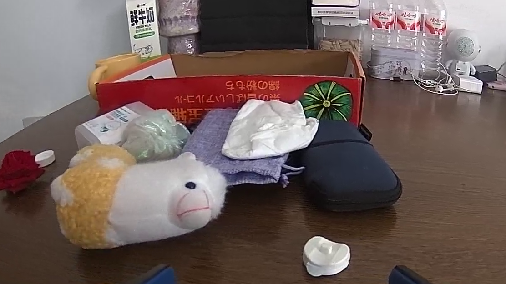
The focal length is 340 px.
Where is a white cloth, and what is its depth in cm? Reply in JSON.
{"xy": [266, 128], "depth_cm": 27.9}
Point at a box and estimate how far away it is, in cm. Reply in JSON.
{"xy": [203, 82], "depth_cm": 34.8}
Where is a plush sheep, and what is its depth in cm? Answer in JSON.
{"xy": [109, 200], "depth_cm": 18.5}
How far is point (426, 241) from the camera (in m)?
0.215
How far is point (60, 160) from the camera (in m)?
0.345
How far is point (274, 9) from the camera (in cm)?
66.2
